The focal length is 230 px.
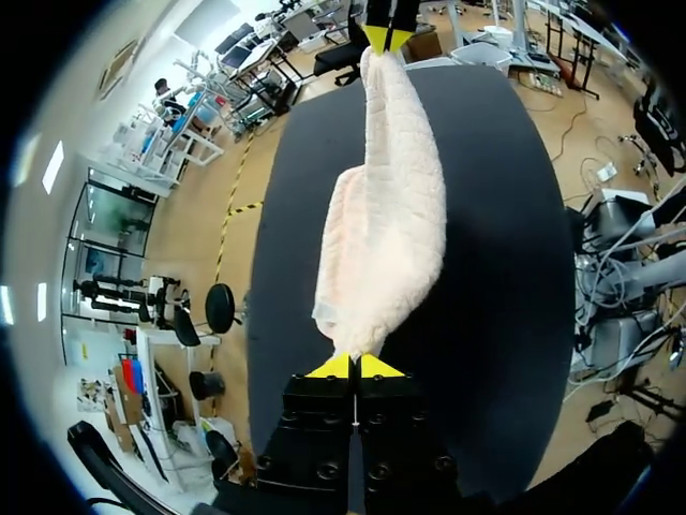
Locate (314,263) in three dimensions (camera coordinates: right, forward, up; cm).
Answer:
(-7.3, 44.4, 0.4)

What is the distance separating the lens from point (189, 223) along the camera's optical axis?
2.260 metres

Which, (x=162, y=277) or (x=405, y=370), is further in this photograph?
(x=162, y=277)

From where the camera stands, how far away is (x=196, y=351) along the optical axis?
1755mm

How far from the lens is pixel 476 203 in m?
0.335

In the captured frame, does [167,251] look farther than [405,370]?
Yes

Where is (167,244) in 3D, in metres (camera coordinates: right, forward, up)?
(-2.717, 2.530, 0.318)

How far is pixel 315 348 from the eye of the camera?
406 millimetres

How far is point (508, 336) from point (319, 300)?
33.1 centimetres

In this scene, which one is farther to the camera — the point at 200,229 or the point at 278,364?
the point at 200,229

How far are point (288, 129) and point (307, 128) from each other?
8.0 centimetres

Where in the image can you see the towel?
(385, 214)

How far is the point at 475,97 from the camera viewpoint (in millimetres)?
356

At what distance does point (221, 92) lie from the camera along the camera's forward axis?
1586 mm

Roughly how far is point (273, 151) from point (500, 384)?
83.77 inches

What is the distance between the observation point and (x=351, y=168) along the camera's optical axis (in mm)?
433

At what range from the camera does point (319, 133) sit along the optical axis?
51.7 cm

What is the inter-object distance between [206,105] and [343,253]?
3.655 m
